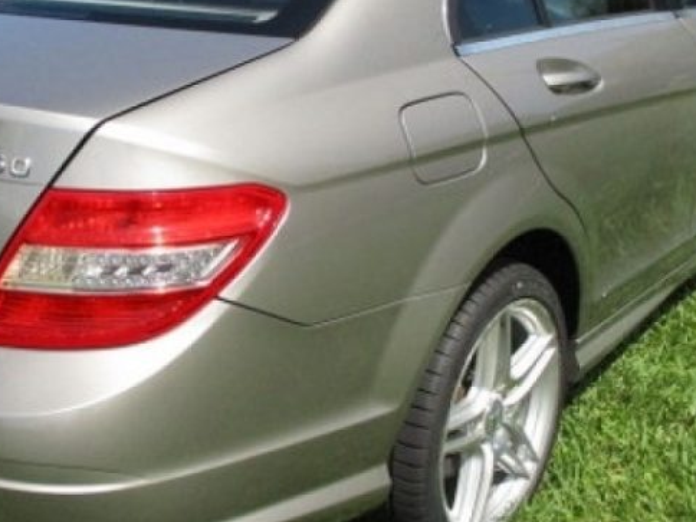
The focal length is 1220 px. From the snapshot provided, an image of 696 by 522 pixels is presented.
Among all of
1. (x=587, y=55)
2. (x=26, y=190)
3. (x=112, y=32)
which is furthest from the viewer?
(x=587, y=55)

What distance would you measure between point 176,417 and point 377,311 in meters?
0.47

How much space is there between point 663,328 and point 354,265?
2127 millimetres

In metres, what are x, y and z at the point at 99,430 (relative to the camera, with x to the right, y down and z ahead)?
(-0.40, 0.27, 1.97)

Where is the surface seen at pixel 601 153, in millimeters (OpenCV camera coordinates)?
(605, -259, 2976)

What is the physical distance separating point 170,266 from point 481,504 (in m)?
1.14

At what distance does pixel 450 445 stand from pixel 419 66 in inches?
31.9

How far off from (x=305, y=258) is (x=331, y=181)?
0.15 metres

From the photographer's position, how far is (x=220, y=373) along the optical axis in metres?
2.05

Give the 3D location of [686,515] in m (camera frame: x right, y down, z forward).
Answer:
(0.81, 0.61, 3.02)

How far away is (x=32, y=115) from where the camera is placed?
201 cm

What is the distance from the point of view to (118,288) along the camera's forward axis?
199cm

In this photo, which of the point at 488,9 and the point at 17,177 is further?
the point at 488,9

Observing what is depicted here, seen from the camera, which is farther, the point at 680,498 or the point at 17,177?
the point at 680,498

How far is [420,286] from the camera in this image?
2.38 m

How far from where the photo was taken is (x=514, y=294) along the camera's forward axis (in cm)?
269

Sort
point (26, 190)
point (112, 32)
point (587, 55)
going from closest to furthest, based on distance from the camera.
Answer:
1. point (26, 190)
2. point (112, 32)
3. point (587, 55)

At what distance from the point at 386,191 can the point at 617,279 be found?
3.82 ft

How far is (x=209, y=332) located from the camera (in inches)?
79.5

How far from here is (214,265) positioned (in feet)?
6.67

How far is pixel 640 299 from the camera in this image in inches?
137

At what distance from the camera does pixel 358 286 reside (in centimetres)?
225

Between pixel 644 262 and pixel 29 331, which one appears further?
pixel 644 262
